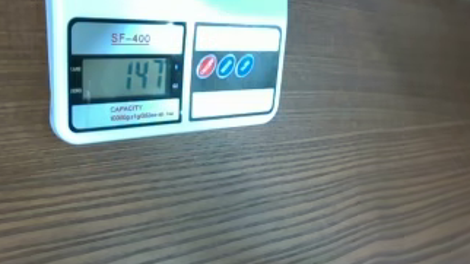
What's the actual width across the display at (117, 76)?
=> 1.9 cm
